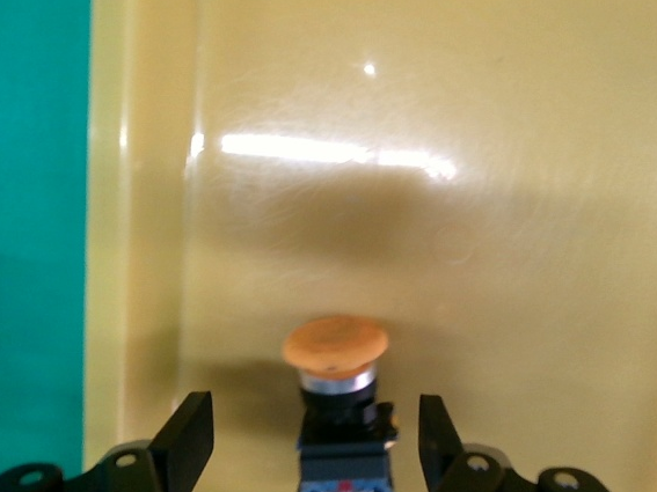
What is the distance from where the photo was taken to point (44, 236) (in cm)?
18.8

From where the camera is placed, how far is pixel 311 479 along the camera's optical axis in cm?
16.5

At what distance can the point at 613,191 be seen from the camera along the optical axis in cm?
17.1

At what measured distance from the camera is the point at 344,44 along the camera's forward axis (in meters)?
0.170

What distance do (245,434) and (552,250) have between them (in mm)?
150

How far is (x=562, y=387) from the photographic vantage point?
0.184m

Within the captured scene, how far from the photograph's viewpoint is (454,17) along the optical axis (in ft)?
0.544

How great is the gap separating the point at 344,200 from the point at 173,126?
0.070 m

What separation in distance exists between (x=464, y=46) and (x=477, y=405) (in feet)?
0.477

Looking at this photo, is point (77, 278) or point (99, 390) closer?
point (99, 390)

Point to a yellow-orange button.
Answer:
[335,349]

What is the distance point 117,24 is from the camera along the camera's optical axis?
148 millimetres

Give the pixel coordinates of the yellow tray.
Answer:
[496,145]

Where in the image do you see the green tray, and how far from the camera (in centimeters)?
(33, 203), 18.7 centimeters

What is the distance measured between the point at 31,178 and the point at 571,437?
0.250 metres

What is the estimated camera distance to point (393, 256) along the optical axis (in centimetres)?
18.0

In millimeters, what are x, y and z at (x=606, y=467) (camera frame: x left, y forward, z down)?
(-122, 188, 97)

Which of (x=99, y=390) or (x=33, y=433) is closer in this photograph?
(x=99, y=390)

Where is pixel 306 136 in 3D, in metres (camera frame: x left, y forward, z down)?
(0.008, 0.175, -0.043)
